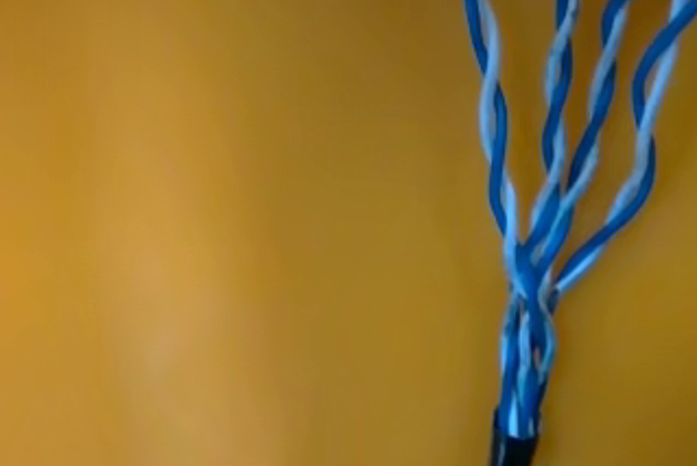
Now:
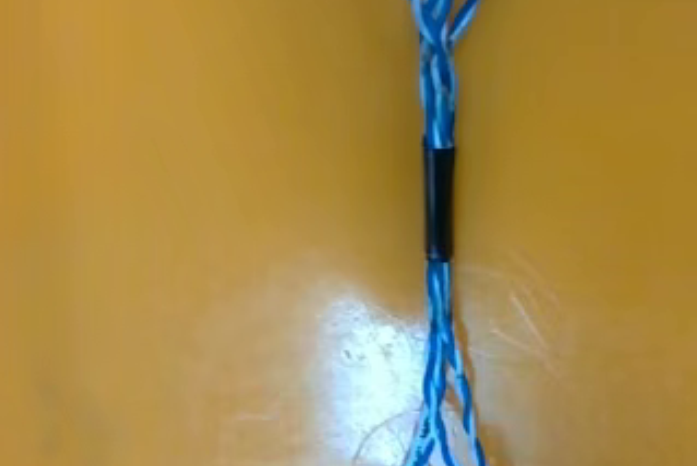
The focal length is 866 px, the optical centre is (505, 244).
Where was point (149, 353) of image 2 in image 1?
out of view
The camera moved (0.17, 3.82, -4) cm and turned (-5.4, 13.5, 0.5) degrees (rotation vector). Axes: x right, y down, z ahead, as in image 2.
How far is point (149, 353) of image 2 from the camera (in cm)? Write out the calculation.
In image 1: out of view, so can't triangulate
Depth ≈ 15.4 cm
